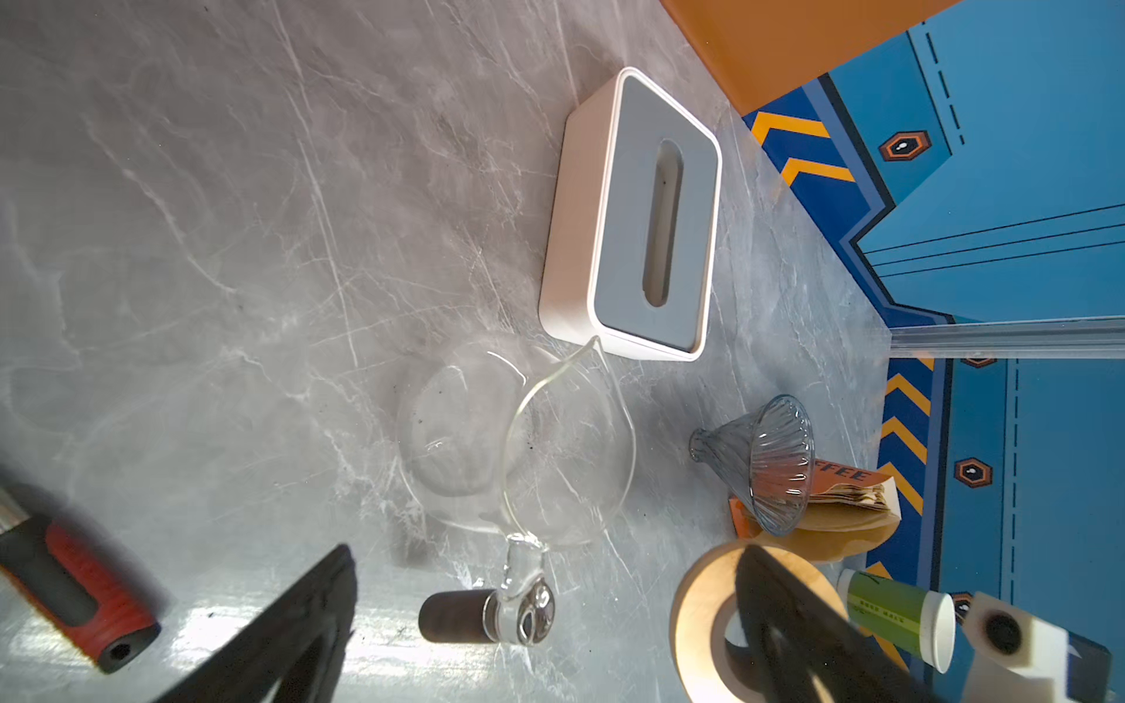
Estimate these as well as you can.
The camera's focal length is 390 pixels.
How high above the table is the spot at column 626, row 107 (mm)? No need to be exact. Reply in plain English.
It's 60 millimeters up.
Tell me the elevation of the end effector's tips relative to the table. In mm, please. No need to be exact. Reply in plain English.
The drop is 171 millimeters.
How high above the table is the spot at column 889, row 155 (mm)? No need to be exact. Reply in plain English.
Its height is 94 millimeters.
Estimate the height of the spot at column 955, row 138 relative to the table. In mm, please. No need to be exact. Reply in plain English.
Its height is 149 millimeters.
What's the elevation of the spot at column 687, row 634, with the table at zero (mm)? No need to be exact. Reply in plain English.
It's 108 millimeters up.
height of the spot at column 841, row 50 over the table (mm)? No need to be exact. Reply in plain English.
Its height is 95 millimeters.
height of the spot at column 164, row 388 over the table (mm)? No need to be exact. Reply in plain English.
Its height is 0 millimeters.
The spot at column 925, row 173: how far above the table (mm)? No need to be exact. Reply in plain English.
Its height is 116 millimeters.
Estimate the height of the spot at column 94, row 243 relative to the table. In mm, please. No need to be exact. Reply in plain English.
Its height is 0 millimeters.
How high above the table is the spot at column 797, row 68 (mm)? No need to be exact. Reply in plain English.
Its height is 57 millimeters.
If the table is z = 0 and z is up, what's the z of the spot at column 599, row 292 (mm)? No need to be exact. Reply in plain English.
Its height is 60 millimeters.
